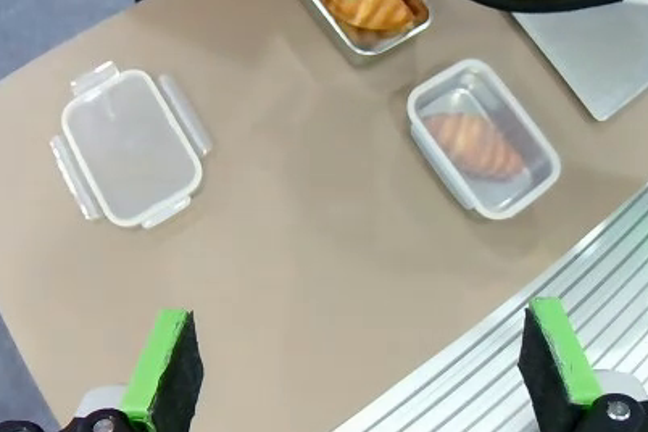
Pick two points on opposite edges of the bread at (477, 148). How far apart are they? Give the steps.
True size ≈ 11.5 cm
Endpoints: (444, 115), (506, 177)
Size in the image = √((506 − 444)² + (177 − 115)²) = 88 px
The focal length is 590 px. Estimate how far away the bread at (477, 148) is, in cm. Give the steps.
Distance = focal length × true size ÷ size in the image = 590 × 11.5 ÷ 88 = 77.1 cm
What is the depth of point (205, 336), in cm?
62.5
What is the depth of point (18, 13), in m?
1.631
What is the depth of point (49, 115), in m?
0.680
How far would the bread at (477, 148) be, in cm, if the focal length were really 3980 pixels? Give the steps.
Distance = focal length × true size ÷ size in the image = 3980 × 11.5 ÷ 88 = 520.1 cm
